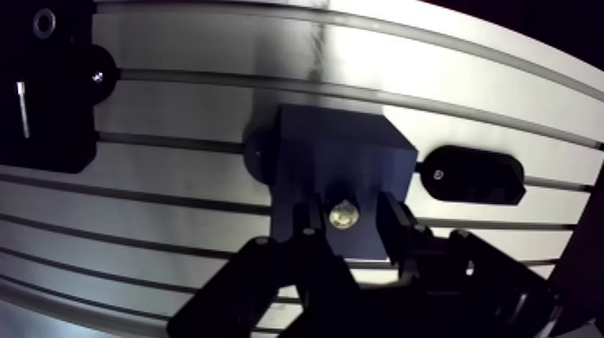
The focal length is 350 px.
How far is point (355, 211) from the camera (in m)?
0.180
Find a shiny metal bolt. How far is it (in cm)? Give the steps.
Location: (344, 215)
Edges: (333, 226), (353, 206)
Span in the image = sqrt((353 - 333)^2 + (226 - 206)^2) = 28 px
True span: about 1.5 cm
Depth = focal length * true span / span in the image = 350 * 1.5 / 28 = 18.8 cm
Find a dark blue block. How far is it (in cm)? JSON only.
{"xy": [347, 155], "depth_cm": 17.5}
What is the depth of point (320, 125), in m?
0.196
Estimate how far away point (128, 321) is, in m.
0.332
